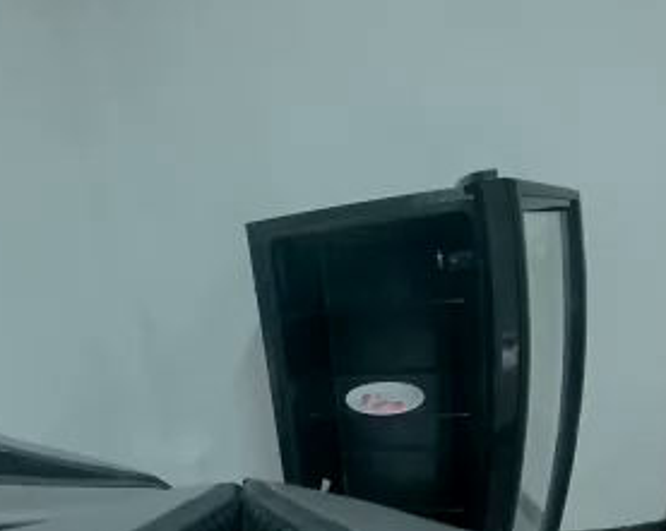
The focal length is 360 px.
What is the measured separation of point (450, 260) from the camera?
2.200 ft

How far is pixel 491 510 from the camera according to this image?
1.733 feet

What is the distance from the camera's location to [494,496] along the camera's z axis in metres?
0.527

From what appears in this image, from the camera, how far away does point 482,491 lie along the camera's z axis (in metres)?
0.544

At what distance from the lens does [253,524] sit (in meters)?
0.088
